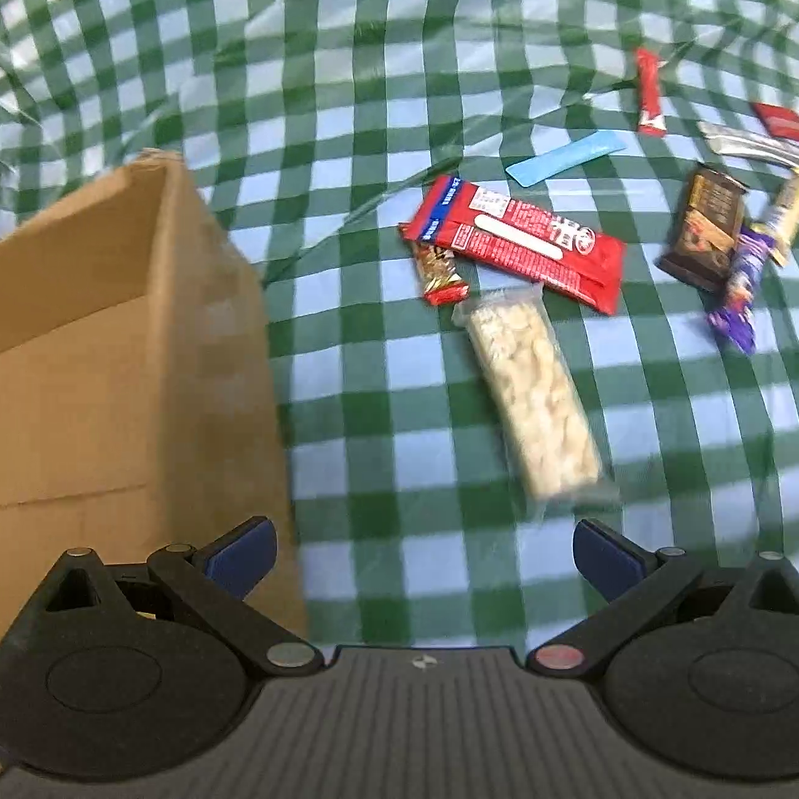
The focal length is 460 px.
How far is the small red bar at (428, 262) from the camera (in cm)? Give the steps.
Physical span ~ 2.4 cm
Edge pixels: (415, 268), (452, 254)
Span in the image = sqrt((452 - 415)**2 + (268 - 254)**2) = 40 px
Distance from the camera = focal length * physical span / span in the image = 460 * 2.4 / 40 = 27.6 cm
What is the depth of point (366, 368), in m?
0.260
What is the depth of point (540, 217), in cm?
26.7
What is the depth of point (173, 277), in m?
0.151
